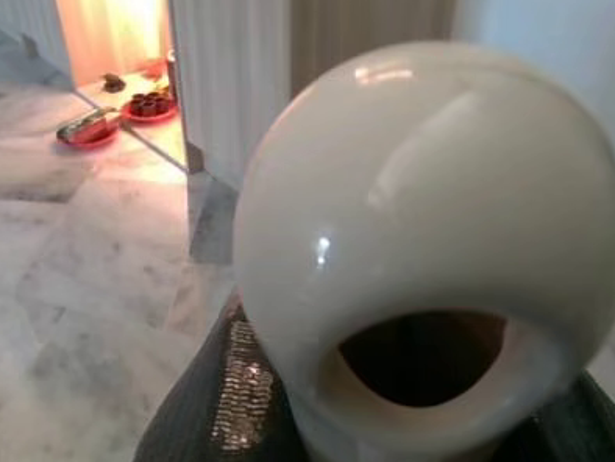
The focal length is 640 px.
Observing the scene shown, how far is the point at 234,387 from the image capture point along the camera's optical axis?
6.4 cm

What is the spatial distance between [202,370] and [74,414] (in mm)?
1008

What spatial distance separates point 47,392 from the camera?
101.0 cm

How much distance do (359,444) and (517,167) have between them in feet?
0.09

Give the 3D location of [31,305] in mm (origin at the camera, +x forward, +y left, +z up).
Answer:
(1178, 504, -137)

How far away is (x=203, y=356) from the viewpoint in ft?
0.23

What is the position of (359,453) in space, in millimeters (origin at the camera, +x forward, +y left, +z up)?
(59, -5, -21)

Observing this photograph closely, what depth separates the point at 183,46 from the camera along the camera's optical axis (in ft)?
4.45

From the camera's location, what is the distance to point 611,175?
6.1 cm

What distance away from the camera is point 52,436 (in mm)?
946

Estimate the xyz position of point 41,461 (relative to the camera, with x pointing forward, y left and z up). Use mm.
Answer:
(914, 382, -332)

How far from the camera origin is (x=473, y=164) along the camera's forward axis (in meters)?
0.06

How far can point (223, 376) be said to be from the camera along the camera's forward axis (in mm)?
65

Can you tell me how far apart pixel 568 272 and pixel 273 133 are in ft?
0.10

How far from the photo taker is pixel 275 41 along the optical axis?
1.11 meters
